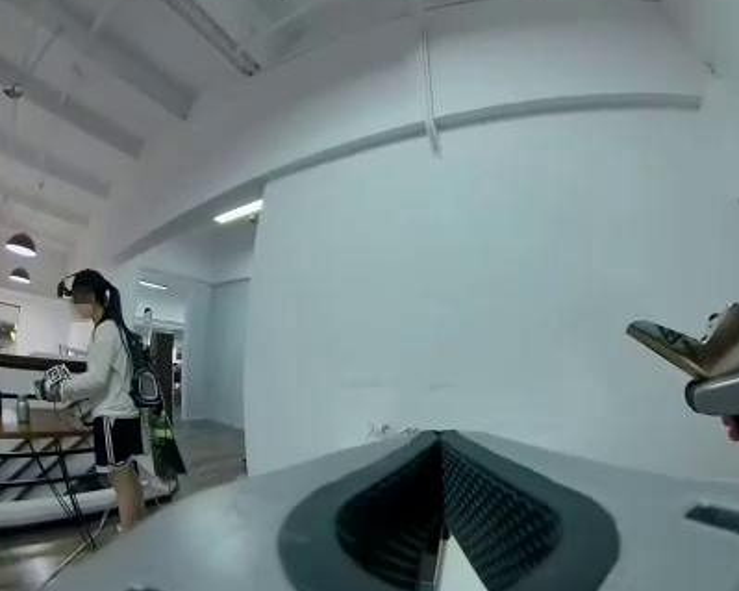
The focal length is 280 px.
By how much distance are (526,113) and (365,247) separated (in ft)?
3.060

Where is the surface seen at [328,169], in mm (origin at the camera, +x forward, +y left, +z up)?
(1436, 232, 664)

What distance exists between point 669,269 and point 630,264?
148 mm

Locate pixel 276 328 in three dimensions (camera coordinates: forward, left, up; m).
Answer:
(1.366, 0.451, -0.160)

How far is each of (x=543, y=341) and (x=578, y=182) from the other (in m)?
0.625

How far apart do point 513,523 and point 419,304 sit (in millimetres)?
984

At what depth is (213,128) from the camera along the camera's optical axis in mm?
2257

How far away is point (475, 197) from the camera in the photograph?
101.0 cm

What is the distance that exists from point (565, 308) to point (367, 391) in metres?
0.785

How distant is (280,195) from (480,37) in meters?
1.427

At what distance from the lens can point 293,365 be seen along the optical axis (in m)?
1.270

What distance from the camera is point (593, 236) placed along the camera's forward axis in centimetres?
76.0

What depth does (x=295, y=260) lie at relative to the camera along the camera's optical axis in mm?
1396

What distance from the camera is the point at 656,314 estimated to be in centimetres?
60.8

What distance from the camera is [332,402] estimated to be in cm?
113.0

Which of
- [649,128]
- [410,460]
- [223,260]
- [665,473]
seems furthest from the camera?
[223,260]

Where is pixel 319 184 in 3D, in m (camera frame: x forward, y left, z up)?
(1.442, 0.276, 0.582)

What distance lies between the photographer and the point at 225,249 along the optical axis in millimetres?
4941

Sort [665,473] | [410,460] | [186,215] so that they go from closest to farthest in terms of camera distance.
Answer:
[410,460], [665,473], [186,215]

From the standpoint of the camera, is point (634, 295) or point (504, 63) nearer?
point (634, 295)

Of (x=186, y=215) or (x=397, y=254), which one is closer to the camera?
(x=397, y=254)

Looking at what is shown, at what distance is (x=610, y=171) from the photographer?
2.487 ft

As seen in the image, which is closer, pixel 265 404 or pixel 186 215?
pixel 265 404
